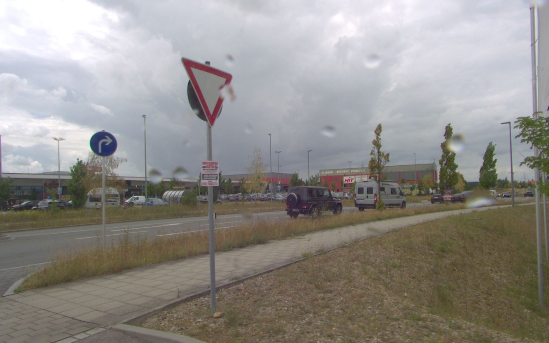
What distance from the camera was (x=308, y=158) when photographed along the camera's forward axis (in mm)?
46360

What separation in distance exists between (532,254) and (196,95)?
54.2ft

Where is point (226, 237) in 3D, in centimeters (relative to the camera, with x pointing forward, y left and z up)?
(938, 132, -176)

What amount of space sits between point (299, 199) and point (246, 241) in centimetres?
1106

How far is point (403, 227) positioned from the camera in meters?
12.6

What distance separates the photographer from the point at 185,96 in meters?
4.16

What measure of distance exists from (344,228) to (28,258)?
1073cm

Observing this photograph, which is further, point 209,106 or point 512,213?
point 512,213

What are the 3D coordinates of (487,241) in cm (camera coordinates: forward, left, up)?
(1293, -810, -255)

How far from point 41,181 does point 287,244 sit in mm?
76282

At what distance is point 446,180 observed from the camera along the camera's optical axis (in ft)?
99.5

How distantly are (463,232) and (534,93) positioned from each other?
5.36 metres

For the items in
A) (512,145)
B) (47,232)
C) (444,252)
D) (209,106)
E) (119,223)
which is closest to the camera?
(209,106)

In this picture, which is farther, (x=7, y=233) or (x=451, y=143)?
(x=451, y=143)

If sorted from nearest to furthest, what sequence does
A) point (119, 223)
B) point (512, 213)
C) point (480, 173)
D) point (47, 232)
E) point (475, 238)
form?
point (475, 238)
point (47, 232)
point (119, 223)
point (512, 213)
point (480, 173)

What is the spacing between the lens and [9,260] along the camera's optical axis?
27.9 feet

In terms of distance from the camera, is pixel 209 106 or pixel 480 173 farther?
pixel 480 173

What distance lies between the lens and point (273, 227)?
12.3 meters

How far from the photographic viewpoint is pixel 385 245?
27.9 feet

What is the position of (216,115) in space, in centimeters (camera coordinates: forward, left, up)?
(431, 73, 68)

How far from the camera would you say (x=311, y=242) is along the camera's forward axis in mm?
9846

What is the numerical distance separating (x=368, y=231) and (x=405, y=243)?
3.08 meters

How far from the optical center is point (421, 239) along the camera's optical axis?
10.2 meters
